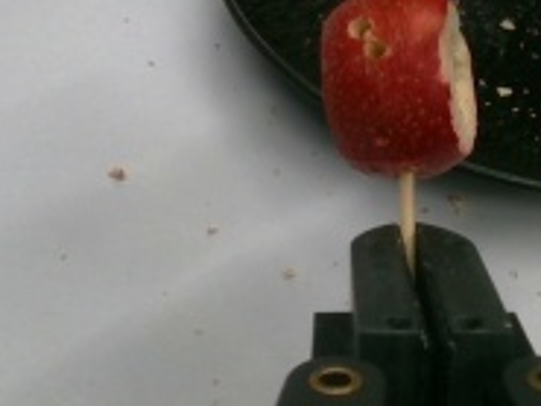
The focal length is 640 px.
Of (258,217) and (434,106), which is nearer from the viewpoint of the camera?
(434,106)

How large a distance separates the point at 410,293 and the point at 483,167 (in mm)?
88

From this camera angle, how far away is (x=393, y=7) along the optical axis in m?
0.08

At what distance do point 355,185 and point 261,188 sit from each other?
0.03 m

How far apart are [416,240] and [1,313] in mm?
103

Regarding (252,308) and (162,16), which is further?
(162,16)

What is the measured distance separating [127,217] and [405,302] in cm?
10.6

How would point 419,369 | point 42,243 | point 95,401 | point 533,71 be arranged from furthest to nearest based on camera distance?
point 533,71
point 42,243
point 95,401
point 419,369

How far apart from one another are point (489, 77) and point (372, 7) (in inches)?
5.55

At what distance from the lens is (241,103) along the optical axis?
20.3 cm

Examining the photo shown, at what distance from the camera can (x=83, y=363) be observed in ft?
0.48

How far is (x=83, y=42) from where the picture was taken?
21.5cm

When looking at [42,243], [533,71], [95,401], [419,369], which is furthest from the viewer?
[533,71]

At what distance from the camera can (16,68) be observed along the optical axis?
0.20 metres

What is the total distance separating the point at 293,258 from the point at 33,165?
0.08 meters

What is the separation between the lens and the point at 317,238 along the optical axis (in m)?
0.17

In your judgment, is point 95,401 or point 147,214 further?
point 147,214

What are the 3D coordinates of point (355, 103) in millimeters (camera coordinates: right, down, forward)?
(11, -13, 84)

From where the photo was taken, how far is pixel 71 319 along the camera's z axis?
152mm

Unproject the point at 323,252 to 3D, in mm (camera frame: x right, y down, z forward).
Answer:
(15, 13, 169)

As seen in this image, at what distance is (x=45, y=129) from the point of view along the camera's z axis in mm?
190

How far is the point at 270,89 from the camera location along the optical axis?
209 mm

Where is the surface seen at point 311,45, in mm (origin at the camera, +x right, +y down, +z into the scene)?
(13, -48, 195)
